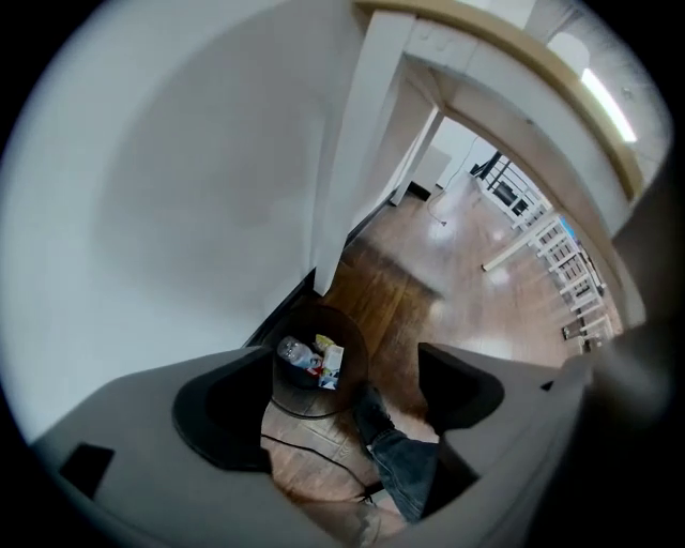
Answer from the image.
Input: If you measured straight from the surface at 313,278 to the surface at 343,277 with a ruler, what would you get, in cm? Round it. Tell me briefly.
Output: Best guess: 16 cm.
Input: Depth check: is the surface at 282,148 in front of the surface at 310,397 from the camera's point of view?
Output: Yes
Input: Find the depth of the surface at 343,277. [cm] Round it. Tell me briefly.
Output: It's 72 cm away.
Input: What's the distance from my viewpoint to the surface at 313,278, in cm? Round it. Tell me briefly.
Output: Maybe 60 cm.
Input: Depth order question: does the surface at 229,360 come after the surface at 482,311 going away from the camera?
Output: No
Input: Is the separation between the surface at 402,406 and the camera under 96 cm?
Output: Yes
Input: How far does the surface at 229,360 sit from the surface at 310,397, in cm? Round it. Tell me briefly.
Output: Just about 51 cm.
